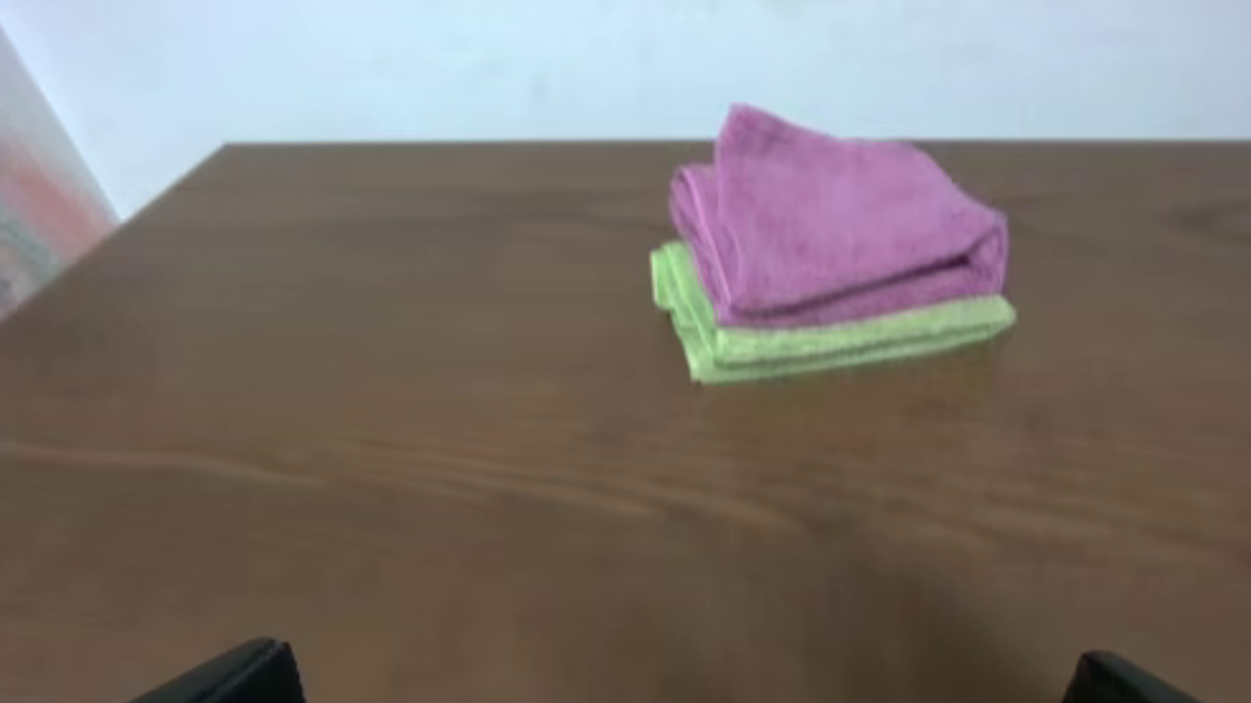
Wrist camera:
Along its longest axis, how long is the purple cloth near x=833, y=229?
about 15.3 centimeters
